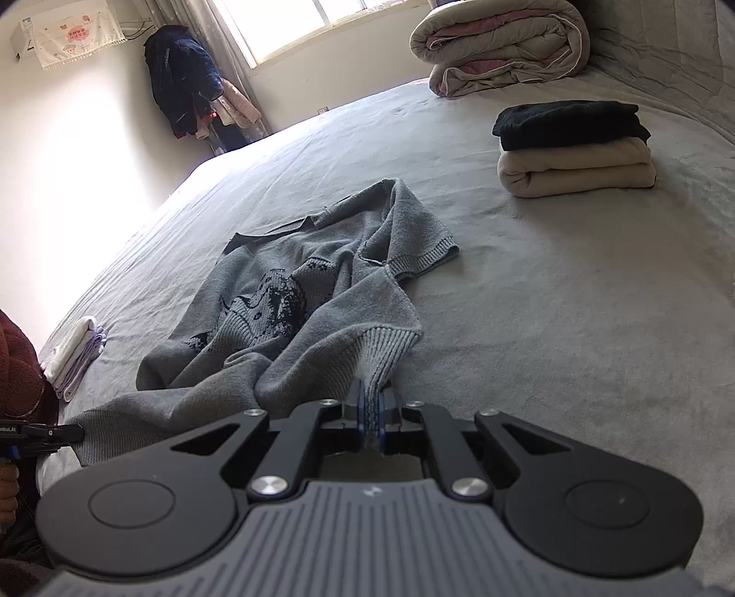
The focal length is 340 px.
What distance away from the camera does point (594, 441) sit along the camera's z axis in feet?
0.518

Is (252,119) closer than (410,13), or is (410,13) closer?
(410,13)

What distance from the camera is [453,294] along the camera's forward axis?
29.3cm

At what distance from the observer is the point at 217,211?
0.853 meters

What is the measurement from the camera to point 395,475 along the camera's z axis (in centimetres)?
18.3

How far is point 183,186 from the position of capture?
1489mm

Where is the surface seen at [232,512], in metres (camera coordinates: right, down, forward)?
(-0.023, 0.035, 0.047)

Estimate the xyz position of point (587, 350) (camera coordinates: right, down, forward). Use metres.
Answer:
(0.150, 0.031, 0.200)

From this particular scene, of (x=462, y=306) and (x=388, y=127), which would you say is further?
(x=388, y=127)

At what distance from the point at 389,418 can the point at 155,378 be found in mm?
289

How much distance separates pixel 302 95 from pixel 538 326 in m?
2.657

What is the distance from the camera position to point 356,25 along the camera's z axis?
5.899 ft

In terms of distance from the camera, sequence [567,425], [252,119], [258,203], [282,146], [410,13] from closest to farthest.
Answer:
[567,425], [258,203], [282,146], [410,13], [252,119]

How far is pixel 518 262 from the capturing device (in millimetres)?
289

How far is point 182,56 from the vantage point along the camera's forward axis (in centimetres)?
170.2

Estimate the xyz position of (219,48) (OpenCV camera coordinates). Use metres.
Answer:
(-1.165, -1.994, 1.901)

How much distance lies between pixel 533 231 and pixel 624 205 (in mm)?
116

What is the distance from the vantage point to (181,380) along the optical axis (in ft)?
0.885

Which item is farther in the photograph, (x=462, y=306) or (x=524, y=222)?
(x=524, y=222)

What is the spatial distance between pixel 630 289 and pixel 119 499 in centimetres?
30.9

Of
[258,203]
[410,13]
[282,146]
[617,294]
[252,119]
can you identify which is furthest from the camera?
[252,119]

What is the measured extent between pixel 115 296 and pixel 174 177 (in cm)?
189.8

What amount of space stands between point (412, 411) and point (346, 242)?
1.056 feet
